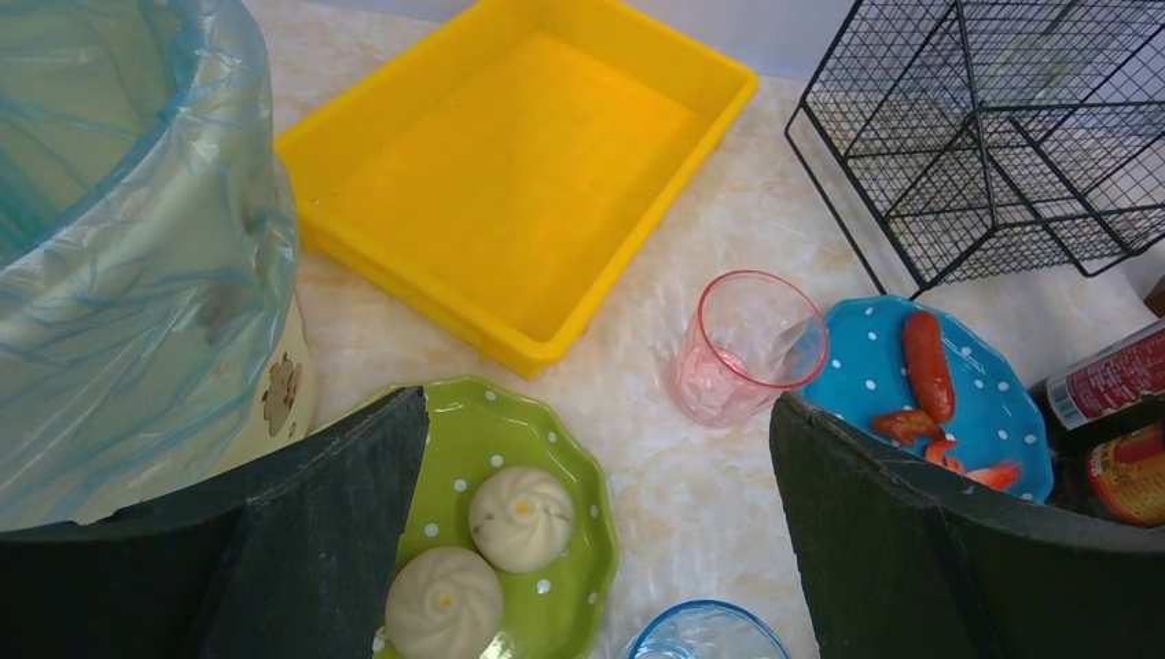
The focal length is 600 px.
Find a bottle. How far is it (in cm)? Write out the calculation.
Location: (1102, 398)
Opposite edges: (1093, 356), (1131, 430)
Size in pixels = √((1131 - 1093)² + (430 - 356)²) = 83 px
True size ≈ 5.6 cm
Depth = focal length × true size / size in pixels = 600 × 5.6 / 83 = 40.5 cm
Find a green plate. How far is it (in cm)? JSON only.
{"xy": [495, 431], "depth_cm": 37.6}
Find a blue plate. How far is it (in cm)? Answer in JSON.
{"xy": [859, 387], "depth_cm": 44.7}
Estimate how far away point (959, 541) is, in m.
0.071
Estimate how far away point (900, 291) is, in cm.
52.1
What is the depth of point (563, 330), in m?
0.362
